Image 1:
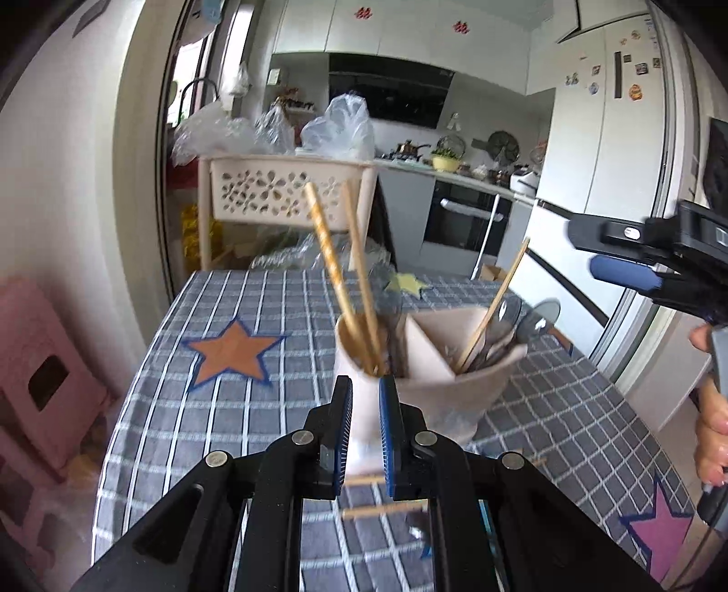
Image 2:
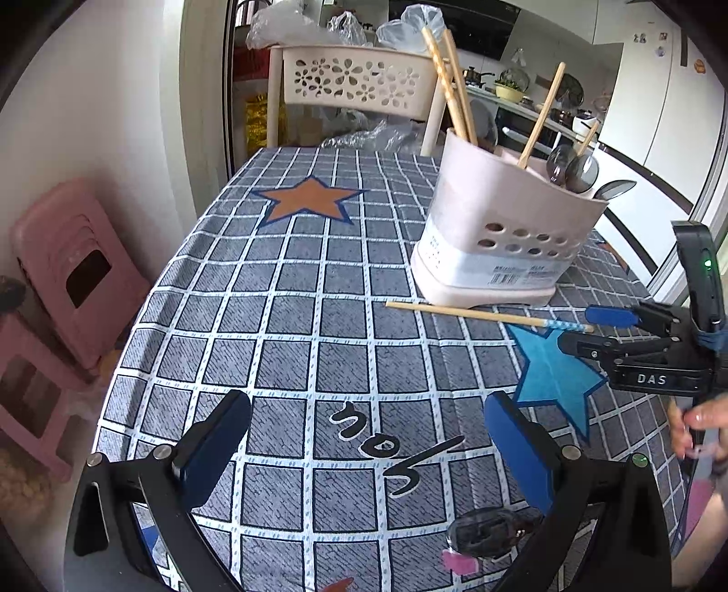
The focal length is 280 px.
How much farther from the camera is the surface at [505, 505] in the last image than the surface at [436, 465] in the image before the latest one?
57 mm.

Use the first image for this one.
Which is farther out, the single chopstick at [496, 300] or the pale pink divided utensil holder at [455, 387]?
The single chopstick.

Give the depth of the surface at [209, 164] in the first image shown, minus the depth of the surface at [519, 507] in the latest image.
340 mm.

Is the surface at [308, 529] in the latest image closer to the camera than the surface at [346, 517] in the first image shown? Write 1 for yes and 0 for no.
1

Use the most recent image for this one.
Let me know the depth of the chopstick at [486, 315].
225 mm.

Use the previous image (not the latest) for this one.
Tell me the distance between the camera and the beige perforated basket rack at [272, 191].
501 mm.

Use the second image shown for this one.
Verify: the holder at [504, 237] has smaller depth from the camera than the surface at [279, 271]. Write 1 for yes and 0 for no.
1

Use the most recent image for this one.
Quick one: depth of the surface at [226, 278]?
221 mm.

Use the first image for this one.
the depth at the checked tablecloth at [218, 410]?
254 mm.

